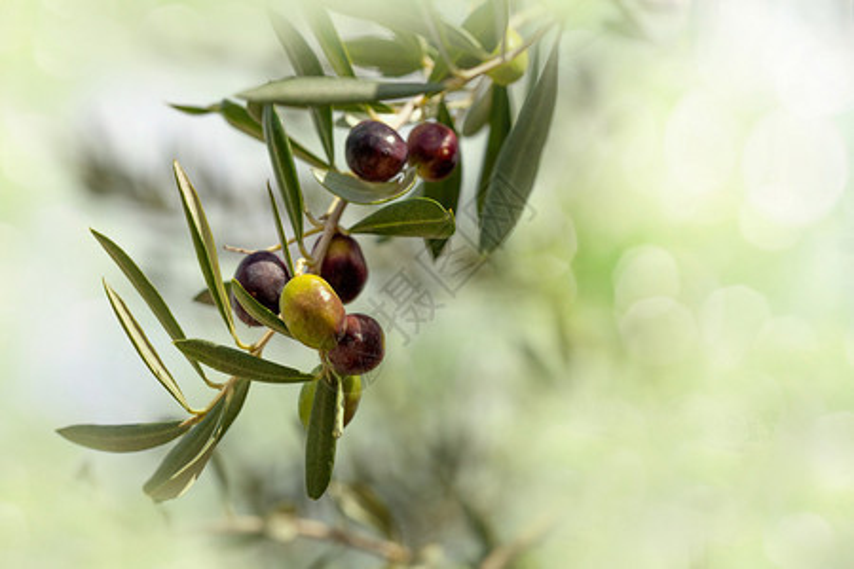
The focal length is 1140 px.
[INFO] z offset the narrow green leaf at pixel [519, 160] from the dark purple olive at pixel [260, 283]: 4.8 centimetres
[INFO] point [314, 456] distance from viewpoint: 27.0 centimetres
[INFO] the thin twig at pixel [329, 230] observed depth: 28.1 centimetres
